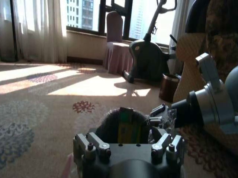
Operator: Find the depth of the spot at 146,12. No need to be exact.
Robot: Approx. 3.0 meters
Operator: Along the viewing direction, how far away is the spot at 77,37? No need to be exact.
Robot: Approx. 2.5 meters
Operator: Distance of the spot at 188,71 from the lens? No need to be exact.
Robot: Approx. 1.3 meters
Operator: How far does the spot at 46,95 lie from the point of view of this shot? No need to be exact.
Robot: Approx. 1.3 meters
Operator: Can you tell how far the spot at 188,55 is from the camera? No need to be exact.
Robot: Approx. 1.2 meters
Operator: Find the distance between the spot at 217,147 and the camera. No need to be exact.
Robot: Approx. 1.0 meters
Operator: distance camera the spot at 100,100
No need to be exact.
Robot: Approx. 1.4 meters
